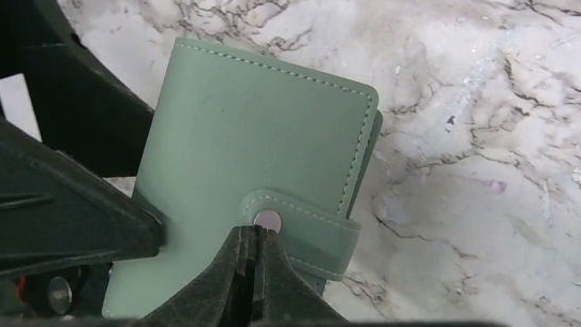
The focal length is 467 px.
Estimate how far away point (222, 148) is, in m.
0.154
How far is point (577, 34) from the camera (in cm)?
20.2
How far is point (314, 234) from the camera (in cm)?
15.2
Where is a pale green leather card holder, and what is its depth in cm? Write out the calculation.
Position in the image: (247, 145)
Endpoints: (138, 173), (358, 231)
Apparent size = √((358 − 138)² + (231 − 173)²) = 228 px
Actual size ≈ 7.7 cm
Depth = focal length × actual size / apparent size = 467 × 7.7 / 228 = 15.8 cm
